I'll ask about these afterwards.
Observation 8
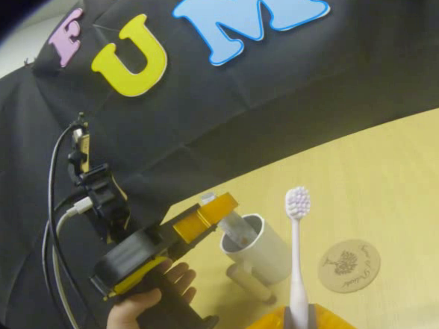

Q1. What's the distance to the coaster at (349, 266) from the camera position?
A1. roughly 241 millimetres

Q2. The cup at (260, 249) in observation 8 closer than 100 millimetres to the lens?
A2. no

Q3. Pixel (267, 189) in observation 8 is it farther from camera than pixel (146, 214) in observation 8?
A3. no

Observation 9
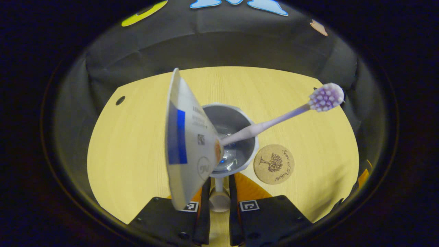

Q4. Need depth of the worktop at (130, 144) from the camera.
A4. roughly 221 millimetres

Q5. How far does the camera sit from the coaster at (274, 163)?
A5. roughly 198 millimetres

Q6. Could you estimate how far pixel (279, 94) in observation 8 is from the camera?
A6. roughly 591 millimetres

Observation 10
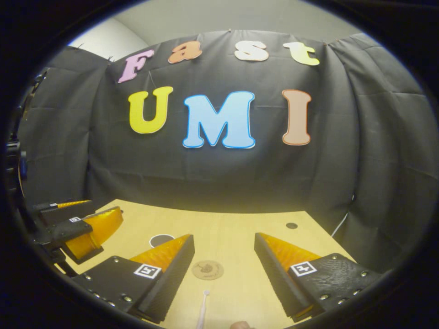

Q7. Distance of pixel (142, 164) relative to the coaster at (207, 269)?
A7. roughly 679 millimetres

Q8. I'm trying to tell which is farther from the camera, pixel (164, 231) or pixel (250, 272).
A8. pixel (164, 231)

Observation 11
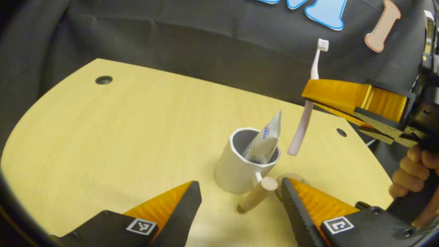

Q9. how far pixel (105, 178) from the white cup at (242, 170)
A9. roughly 227 millimetres

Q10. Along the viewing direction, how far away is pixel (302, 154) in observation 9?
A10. roughly 204 millimetres

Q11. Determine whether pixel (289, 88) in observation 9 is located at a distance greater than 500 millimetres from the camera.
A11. no

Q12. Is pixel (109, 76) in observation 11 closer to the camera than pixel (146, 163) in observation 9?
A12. no

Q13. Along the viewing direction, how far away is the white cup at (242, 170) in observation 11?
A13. roughly 225 millimetres

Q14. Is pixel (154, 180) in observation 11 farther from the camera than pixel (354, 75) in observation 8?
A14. no

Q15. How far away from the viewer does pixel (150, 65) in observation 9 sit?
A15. roughly 377 millimetres

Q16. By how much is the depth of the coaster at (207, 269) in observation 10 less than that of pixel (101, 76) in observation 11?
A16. 133 millimetres

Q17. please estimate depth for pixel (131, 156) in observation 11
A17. roughly 279 millimetres

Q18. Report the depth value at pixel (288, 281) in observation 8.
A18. roughly 287 millimetres

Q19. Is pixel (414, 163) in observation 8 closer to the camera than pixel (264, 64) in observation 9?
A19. yes

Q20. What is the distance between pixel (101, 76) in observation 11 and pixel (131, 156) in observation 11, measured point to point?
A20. roughly 361 millimetres

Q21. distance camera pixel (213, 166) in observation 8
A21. roughly 818 millimetres

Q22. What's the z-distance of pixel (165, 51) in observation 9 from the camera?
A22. roughly 328 millimetres

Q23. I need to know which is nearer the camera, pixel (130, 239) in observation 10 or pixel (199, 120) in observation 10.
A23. pixel (130, 239) in observation 10

